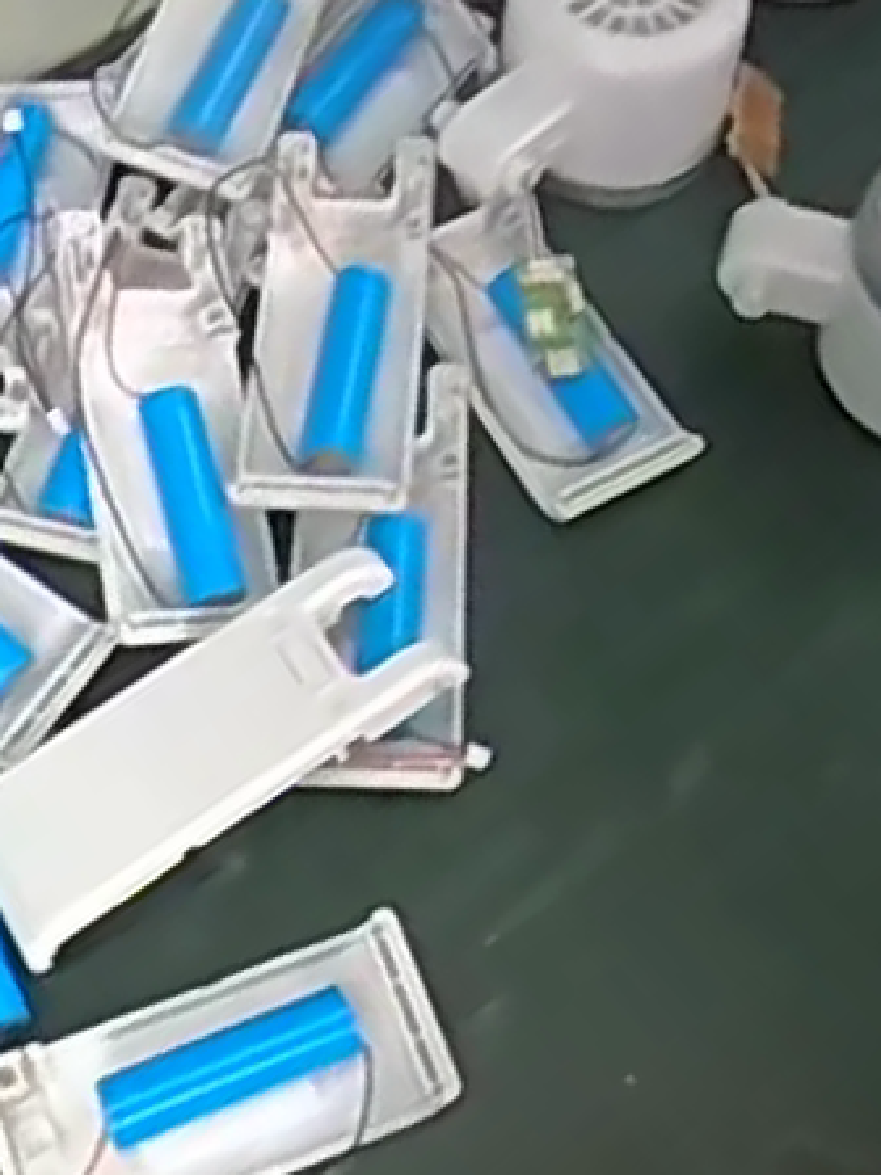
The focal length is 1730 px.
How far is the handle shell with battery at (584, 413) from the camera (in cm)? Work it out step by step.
Endpoints: (445, 224), (632, 492)
Real size ~ 7.8 cm
Size in the image = sqrt((632 - 445)**2 + (492 - 224)**2) = 327 px
Depth = focal length * real size / size in the image = 1730 * 7.8 / 327 = 41.3 cm
